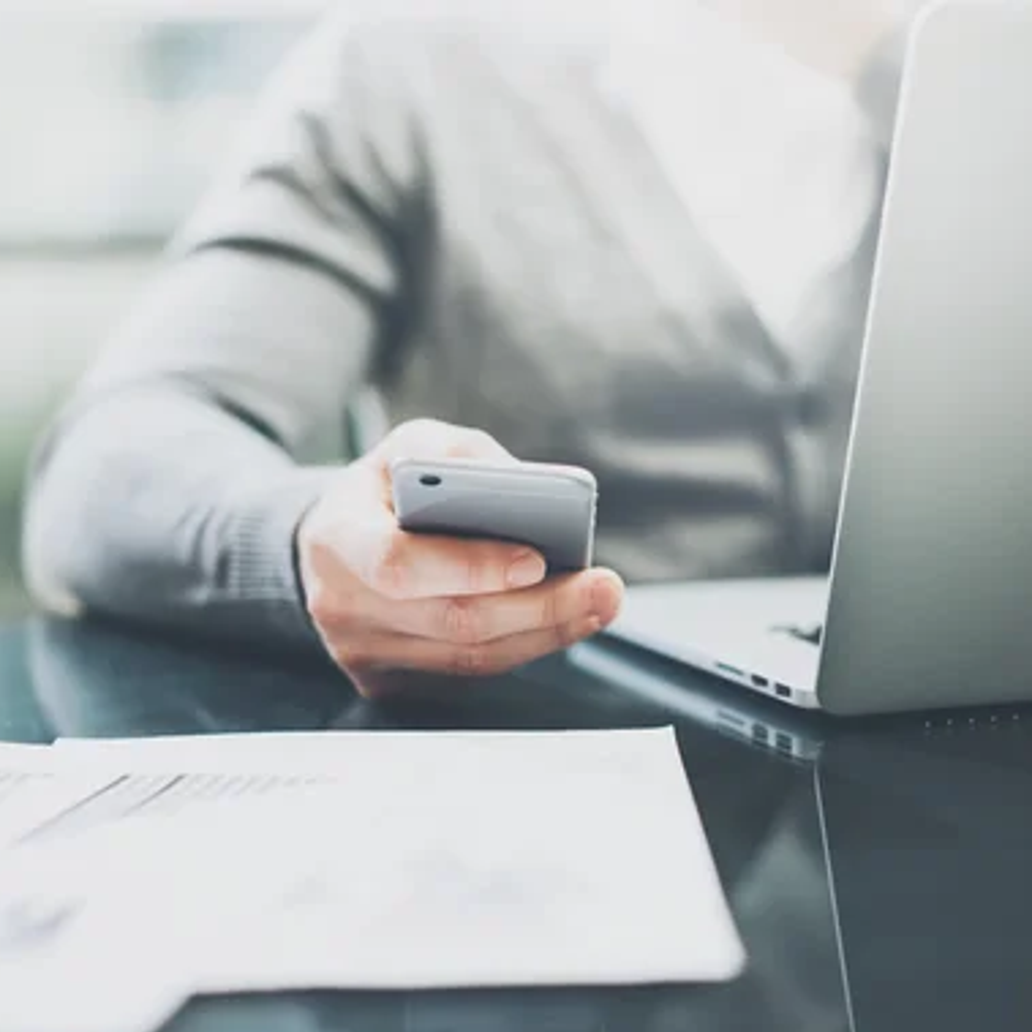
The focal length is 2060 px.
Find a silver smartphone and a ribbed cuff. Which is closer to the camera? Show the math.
Silver smartphone: at (502, 505), depth ≈ 76.3 cm
Ribbed cuff: at (270, 559), depth ≈ 91.5 cm
Comparison: 76.3 < 91.5
Closer: silver smartphone
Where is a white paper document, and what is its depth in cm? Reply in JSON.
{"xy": [450, 859], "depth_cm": 63.1}
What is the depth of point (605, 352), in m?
1.369
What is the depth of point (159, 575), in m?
1.003
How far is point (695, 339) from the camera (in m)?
1.368
